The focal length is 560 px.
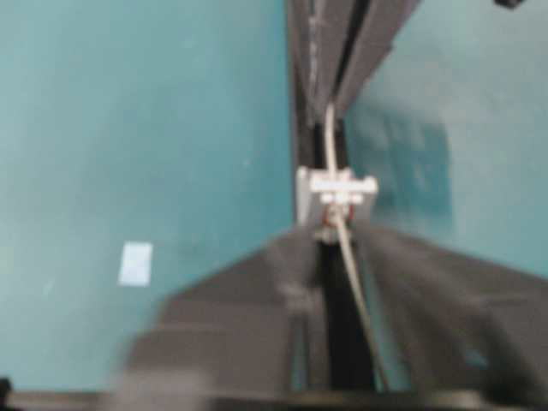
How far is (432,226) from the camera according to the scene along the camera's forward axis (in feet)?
0.770

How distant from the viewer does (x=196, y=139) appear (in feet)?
0.840

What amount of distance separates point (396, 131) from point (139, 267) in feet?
0.449

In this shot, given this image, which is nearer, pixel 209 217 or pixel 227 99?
pixel 209 217

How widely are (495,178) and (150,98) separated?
6.55 inches

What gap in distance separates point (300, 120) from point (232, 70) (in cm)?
8.7

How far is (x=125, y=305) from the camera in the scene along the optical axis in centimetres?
20.5

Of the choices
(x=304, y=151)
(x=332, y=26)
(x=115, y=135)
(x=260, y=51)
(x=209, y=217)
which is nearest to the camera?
(x=332, y=26)

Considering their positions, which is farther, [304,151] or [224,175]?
[224,175]

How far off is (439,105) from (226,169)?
115mm

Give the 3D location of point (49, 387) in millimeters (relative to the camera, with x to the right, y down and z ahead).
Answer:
(-74, 58, 186)

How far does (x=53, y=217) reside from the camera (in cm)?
22.6

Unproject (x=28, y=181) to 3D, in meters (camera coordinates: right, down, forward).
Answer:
(-0.102, -0.014, 0.236)

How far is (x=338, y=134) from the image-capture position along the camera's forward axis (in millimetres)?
208

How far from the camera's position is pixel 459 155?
0.855 feet

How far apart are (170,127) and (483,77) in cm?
16.7

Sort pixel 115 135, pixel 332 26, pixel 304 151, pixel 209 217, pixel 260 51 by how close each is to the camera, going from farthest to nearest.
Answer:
pixel 260 51
pixel 115 135
pixel 209 217
pixel 304 151
pixel 332 26

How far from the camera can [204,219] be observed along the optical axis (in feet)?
0.754

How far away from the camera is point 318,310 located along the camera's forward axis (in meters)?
0.179

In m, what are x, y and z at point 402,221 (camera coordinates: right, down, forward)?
(0.056, 0.003, 0.236)

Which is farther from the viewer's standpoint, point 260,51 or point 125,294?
point 260,51

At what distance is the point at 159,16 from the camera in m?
0.308

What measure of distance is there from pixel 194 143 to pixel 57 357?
11.0 centimetres
